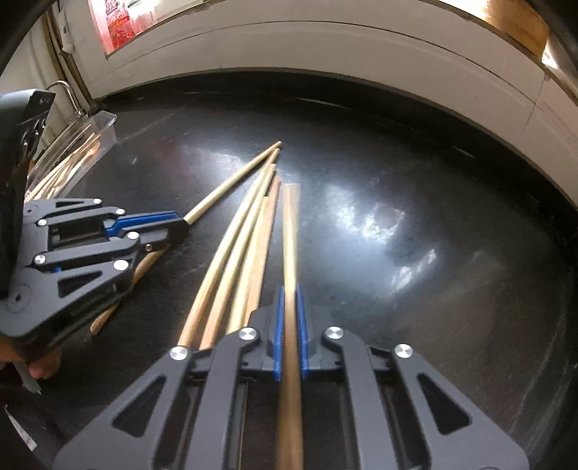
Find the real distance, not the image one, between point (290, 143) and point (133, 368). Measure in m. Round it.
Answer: 0.24 m.
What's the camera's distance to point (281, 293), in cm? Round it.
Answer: 11 cm.
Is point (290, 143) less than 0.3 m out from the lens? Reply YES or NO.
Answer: YES.
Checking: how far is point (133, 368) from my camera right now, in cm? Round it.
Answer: 11 cm.
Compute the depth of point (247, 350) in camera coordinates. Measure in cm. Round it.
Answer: 7 cm.
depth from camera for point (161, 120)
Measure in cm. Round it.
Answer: 27 cm.
